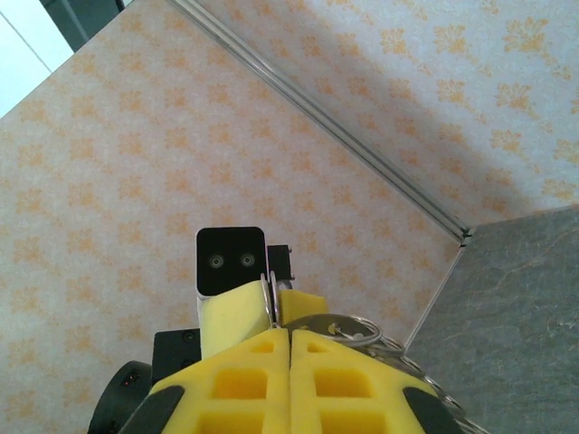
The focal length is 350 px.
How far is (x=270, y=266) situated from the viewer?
8.52 inches

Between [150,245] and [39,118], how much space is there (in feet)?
1.13

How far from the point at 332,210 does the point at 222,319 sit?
0.71 metres

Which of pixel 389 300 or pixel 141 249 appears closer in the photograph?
pixel 141 249

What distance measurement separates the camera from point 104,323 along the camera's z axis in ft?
2.25

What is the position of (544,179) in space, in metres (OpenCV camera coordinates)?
(0.426, -0.059, 0.594)

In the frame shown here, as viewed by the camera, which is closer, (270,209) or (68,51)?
(270,209)

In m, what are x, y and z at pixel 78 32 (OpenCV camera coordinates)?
(-1.496, -1.267, 2.437)

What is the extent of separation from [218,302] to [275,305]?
0.089 feet

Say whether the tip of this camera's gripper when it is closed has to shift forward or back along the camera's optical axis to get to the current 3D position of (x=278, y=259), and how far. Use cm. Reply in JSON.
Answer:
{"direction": "forward", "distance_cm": 12.8}

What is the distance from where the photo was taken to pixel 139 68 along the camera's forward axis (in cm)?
77.5

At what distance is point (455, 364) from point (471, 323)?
0.08 metres

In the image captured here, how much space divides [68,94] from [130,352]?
0.55m

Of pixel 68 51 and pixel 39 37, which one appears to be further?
pixel 68 51

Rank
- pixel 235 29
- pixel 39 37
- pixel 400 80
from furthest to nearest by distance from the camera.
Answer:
pixel 39 37 > pixel 235 29 > pixel 400 80

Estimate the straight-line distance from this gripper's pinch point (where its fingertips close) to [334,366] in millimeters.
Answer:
24

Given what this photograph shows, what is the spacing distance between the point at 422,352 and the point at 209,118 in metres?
0.66

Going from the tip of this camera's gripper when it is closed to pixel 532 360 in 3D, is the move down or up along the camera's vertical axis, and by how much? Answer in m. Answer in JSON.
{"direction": "down", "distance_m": 0.159}

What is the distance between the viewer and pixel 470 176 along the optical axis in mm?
708

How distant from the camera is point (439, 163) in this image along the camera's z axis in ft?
2.42

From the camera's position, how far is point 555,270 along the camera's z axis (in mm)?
529

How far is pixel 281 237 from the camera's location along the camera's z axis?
2.588 ft

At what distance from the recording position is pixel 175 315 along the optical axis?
71.7 centimetres

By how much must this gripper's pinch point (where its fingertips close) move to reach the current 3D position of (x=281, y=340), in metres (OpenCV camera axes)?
(-0.003, -0.006, -0.011)

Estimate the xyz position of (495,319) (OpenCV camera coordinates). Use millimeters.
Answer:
(326, 171, 566)

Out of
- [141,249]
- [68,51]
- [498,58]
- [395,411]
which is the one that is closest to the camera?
[395,411]

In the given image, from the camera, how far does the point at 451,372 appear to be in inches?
22.45
